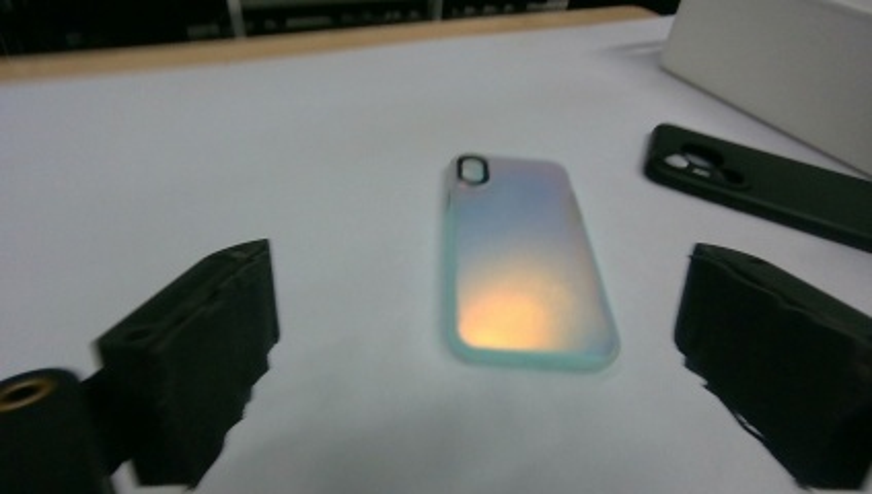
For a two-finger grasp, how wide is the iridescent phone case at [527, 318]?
~3.1 inches
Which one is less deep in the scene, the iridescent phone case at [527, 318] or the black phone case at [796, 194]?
the iridescent phone case
